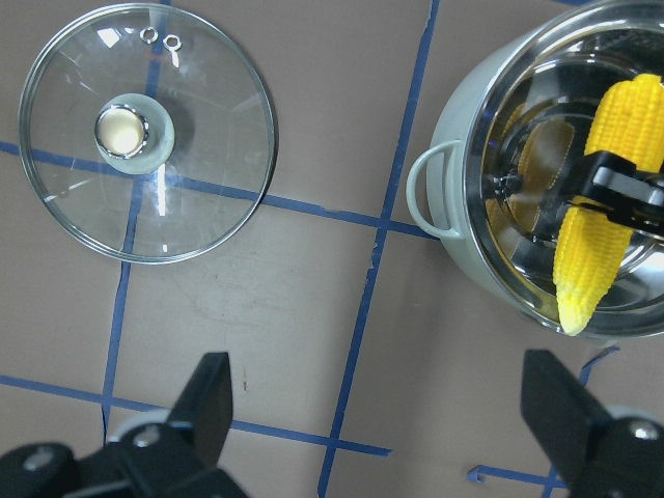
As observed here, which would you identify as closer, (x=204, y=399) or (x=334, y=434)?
(x=204, y=399)

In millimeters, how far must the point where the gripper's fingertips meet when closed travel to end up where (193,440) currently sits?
67

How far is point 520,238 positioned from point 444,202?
107 mm

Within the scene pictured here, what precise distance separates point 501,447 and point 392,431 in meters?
0.118

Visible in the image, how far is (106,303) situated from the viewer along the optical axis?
1.489 ft

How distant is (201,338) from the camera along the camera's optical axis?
46.2cm

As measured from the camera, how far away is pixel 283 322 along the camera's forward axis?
0.461 m

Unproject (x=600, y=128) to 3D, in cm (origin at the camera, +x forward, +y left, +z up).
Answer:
(34.1, -18.3, 8.4)

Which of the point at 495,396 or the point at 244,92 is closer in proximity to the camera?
the point at 244,92

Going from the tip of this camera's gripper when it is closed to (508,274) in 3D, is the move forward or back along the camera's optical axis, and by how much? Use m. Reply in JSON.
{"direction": "forward", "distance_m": 0.164}

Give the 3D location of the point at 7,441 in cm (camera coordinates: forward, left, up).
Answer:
(47.2, 32.6, -19.1)

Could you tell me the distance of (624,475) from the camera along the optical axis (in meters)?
0.082

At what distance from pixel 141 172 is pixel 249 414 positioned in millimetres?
249

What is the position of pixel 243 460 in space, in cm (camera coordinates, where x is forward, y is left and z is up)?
(48.4, 9.7, -21.3)

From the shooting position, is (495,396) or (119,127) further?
(495,396)

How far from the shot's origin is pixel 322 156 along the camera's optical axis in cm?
43.9

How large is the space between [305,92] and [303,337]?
22.6 centimetres

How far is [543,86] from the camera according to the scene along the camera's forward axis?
38.6 cm

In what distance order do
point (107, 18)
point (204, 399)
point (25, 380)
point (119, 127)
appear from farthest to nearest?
point (25, 380)
point (107, 18)
point (119, 127)
point (204, 399)

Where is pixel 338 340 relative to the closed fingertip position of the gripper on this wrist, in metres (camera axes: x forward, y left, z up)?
(0.306, 0.013, -0.051)

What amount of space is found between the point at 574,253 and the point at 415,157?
6.95 inches

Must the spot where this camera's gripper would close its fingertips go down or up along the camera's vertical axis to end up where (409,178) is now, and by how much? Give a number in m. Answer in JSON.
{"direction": "up", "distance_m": 0.084}

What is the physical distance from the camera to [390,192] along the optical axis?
445 mm

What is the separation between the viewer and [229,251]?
45.0cm

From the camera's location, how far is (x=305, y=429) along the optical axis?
47.9 cm

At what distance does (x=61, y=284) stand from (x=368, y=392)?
307 mm

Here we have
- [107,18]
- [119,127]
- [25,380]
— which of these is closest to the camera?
[119,127]
